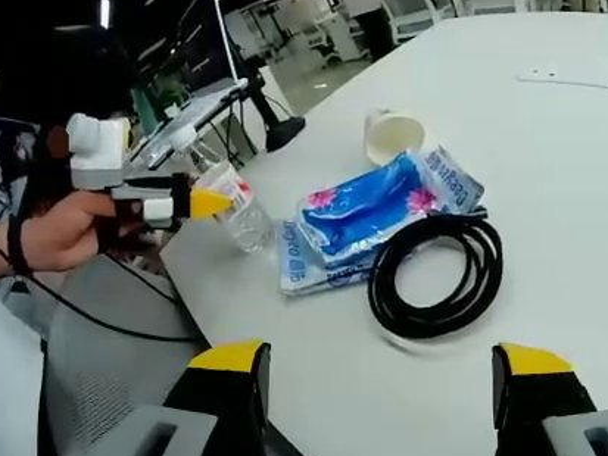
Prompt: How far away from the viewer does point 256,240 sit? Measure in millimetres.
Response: I'd estimate 382 millimetres.

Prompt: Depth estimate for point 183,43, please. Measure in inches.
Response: Its depth is about 28.0 inches.

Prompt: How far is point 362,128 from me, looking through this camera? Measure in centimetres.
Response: I'd estimate 49.7 centimetres.

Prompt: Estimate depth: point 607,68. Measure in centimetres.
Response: 27.2 centimetres, roughly.

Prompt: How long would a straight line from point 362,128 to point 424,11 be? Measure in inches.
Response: My estimate is 93.9 inches.

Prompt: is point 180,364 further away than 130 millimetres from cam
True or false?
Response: true

